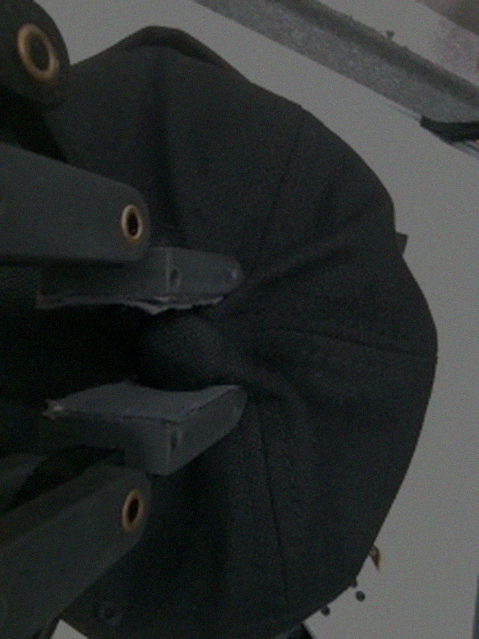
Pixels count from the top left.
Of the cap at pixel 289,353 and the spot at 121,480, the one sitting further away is the cap at pixel 289,353.
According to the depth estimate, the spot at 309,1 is 1.297 m from the camera.
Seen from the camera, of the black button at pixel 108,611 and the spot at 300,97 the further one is the spot at 300,97.
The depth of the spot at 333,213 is 0.138 m.
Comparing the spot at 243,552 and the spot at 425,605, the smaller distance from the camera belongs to the spot at 243,552.
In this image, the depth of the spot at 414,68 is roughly 1.374 m.
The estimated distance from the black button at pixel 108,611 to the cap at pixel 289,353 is 0.083 m.
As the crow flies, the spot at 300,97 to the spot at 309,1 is 1.073 m.
